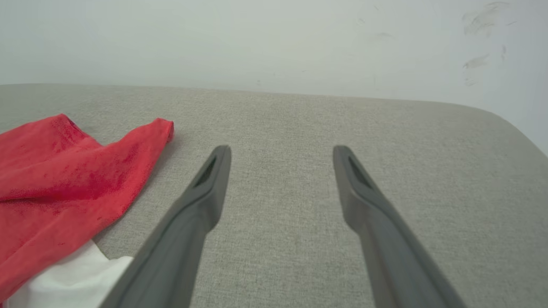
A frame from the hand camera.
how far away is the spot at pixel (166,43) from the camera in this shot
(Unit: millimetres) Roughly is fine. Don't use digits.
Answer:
Five hundred ninety-three millimetres.
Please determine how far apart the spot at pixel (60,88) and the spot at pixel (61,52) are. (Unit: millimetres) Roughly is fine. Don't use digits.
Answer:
Two hundred forty-one millimetres.
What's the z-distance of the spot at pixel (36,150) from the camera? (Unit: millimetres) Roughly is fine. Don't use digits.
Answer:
Three hundred seven millimetres.
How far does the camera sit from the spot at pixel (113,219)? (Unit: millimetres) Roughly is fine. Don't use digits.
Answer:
Two hundred forty-four millimetres.
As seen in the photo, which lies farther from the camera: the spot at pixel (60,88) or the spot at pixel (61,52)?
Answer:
The spot at pixel (61,52).
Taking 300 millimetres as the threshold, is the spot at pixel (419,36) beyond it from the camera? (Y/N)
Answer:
Y.
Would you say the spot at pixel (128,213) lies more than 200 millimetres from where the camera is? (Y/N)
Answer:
Y.
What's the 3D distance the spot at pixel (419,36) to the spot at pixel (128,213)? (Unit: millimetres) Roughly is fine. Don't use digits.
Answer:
Six hundred three millimetres.
